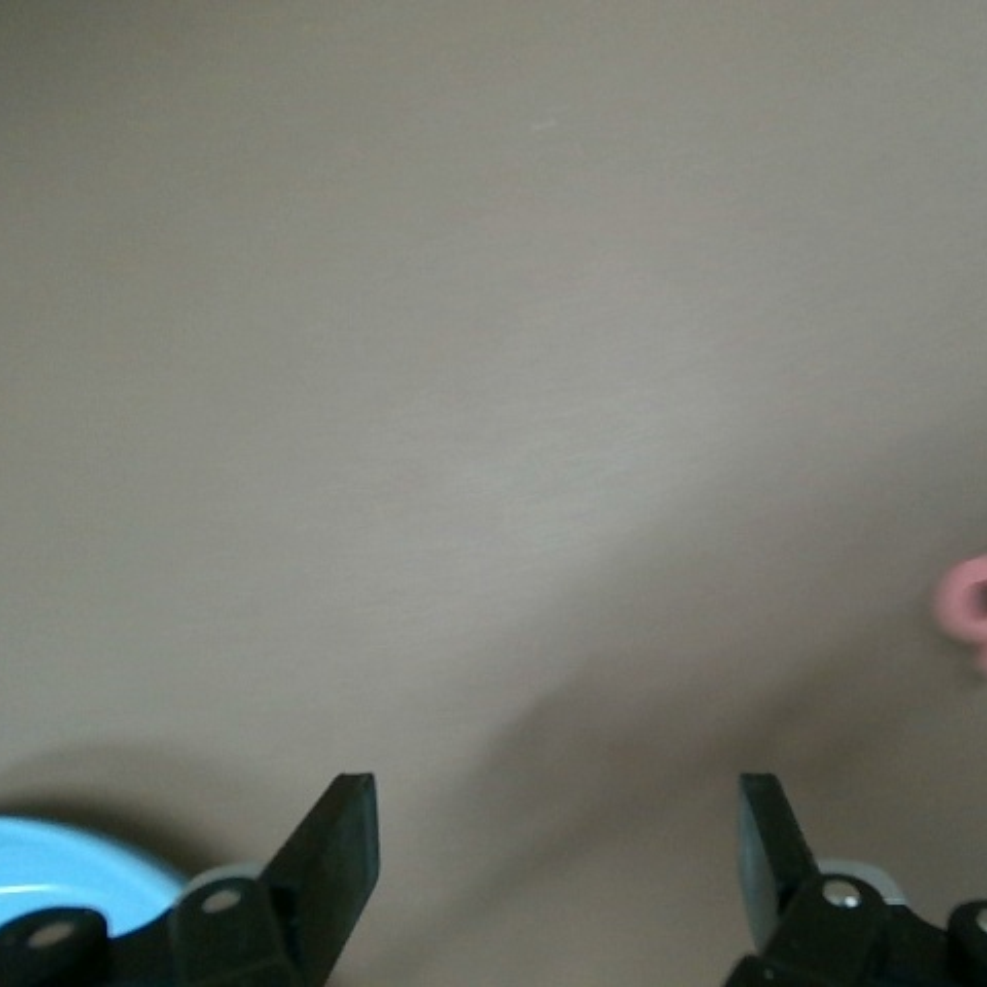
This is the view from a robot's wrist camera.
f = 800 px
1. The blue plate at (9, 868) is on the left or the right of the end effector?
Left
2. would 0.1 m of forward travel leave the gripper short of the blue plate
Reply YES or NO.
NO
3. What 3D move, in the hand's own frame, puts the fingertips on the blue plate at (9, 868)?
Left 0.170 m / down 0.055 m / forward 0.070 m
